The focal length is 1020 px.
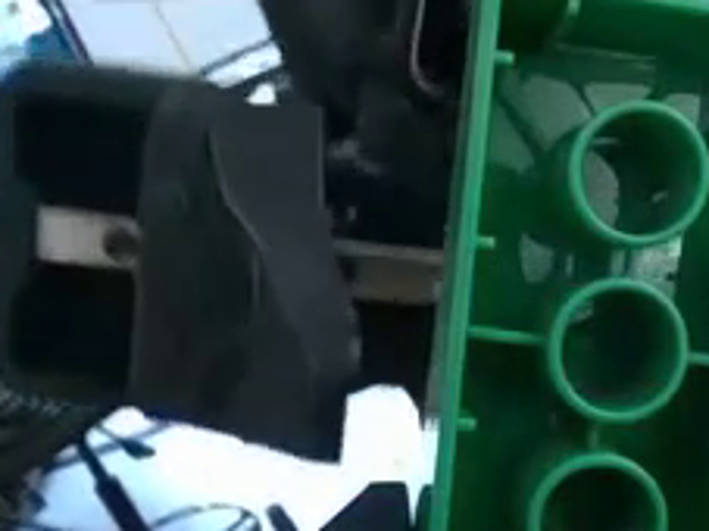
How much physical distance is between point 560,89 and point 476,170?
0.016 meters

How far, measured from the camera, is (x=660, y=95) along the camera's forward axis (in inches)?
4.05

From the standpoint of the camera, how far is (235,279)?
6.48 inches

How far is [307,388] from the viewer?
0.124 meters

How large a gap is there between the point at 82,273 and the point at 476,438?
11.1 cm

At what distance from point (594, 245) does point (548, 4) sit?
0.077 feet

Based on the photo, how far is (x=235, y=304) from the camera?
6.54 inches

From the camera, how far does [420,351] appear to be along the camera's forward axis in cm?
20.0

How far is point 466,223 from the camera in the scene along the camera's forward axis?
9.4 cm

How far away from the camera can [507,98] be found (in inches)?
4.08

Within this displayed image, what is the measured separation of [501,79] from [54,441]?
1705mm

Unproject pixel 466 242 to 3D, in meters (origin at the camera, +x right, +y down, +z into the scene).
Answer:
(0.011, -0.002, 0.094)

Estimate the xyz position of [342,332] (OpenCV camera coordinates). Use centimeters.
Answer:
(-0.1, 0.9, 12.9)

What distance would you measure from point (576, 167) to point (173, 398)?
100mm

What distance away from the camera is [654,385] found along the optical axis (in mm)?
94

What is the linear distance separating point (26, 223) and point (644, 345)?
0.126 m

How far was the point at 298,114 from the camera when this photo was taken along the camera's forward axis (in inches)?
6.79

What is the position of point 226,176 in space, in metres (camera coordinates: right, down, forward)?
(-0.019, -0.013, 0.161)
